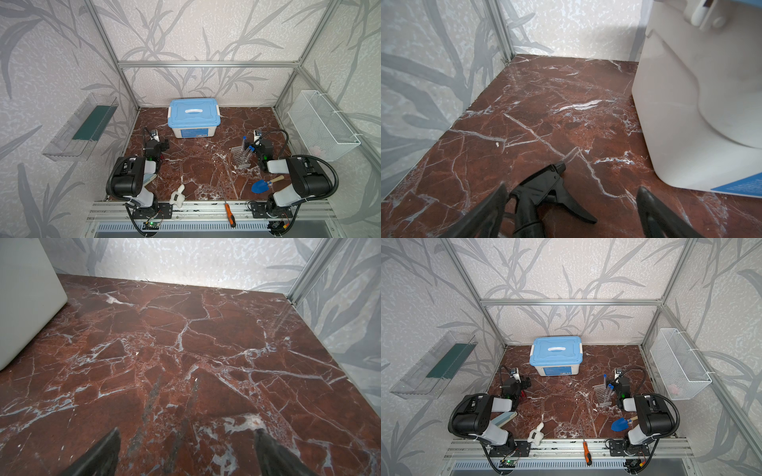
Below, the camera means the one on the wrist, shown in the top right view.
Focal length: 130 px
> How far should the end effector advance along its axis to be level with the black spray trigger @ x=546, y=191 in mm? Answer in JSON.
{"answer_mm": 33}
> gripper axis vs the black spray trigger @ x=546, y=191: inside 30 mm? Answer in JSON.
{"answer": false}
